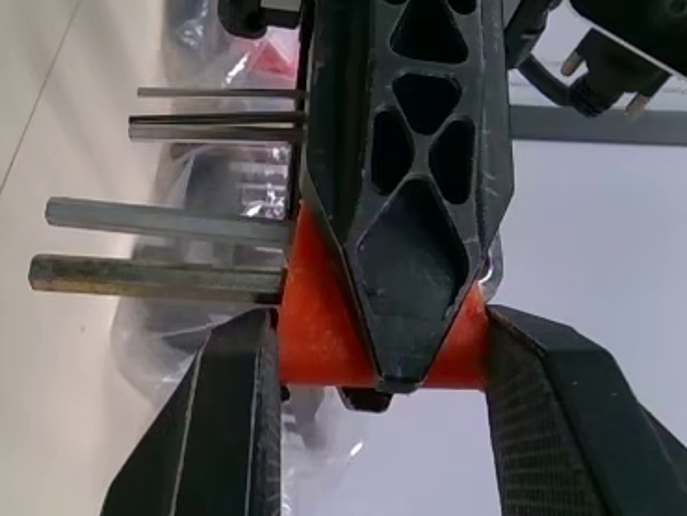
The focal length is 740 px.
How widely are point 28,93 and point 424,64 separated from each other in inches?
11.10

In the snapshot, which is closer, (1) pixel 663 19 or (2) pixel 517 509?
(2) pixel 517 509

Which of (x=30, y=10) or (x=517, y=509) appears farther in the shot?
(x=30, y=10)

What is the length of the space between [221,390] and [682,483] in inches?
1.68

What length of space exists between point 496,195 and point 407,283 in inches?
0.64

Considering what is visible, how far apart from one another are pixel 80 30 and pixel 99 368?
0.19m

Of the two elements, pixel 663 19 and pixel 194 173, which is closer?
pixel 663 19

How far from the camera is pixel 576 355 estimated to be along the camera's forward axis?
0.261 ft

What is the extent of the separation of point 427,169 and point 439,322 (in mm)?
18

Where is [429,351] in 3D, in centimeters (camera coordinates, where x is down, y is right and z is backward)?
(1.1, 1.0, -8.9)

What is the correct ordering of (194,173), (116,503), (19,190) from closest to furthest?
(116,503), (19,190), (194,173)

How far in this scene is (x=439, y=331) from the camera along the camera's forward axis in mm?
90

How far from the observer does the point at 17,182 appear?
0.32 meters

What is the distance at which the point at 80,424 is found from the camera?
0.40m

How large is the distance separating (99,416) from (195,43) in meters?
0.24

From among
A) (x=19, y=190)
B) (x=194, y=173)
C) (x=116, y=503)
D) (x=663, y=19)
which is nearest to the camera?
(x=116, y=503)

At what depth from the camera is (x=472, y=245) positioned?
0.299ft

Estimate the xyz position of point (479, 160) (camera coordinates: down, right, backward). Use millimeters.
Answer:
(-12, 17, -95)

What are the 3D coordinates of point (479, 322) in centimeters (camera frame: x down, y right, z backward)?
(0.8, 1.7, -9.2)

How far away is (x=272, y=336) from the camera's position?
8.6 cm

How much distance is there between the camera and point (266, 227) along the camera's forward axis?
107 millimetres

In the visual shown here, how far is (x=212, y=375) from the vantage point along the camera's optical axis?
0.07 metres

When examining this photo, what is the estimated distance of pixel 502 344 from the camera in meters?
0.09
